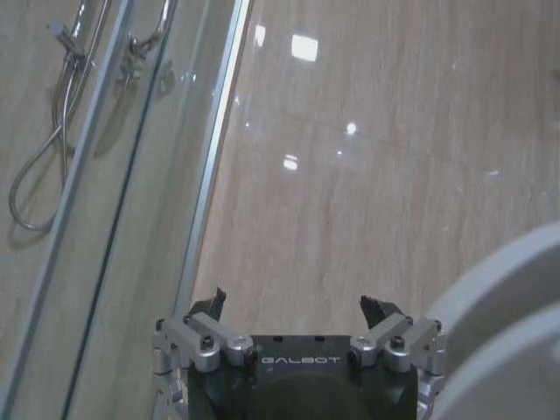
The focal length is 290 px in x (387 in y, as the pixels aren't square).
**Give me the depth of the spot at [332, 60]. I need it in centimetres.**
Approximately 94.6 centimetres.

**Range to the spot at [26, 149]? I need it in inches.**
33.3 inches.

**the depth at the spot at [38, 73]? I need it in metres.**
0.896 metres, roughly.

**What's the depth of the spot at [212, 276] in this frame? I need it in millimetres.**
Somewhere near 786 millimetres.

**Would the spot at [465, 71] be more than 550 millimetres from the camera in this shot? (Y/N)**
Y.

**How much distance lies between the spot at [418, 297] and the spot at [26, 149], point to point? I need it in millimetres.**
About 1190 millimetres.

